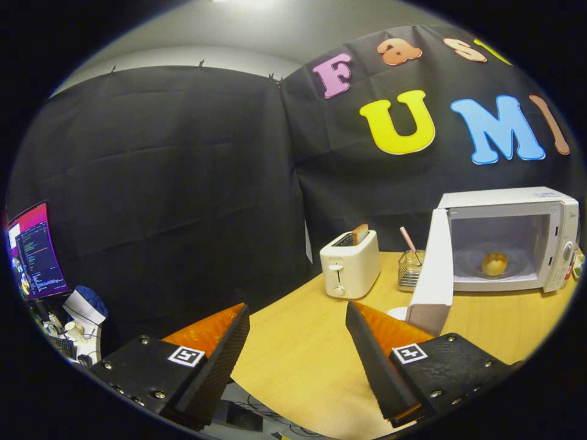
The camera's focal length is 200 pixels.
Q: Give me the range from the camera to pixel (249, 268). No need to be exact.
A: about 32 inches
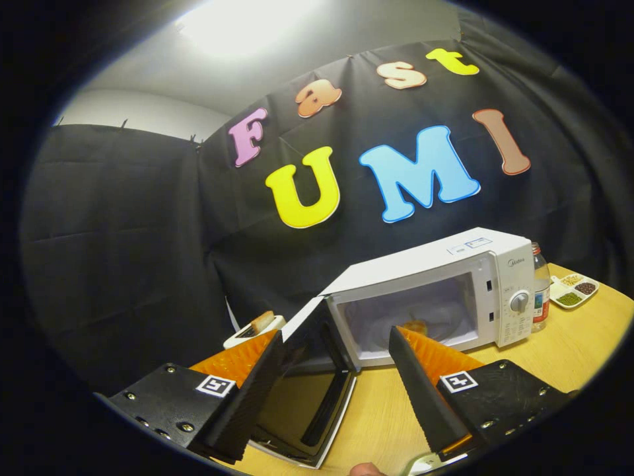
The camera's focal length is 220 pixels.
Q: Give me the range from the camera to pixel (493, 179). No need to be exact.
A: about 20 inches
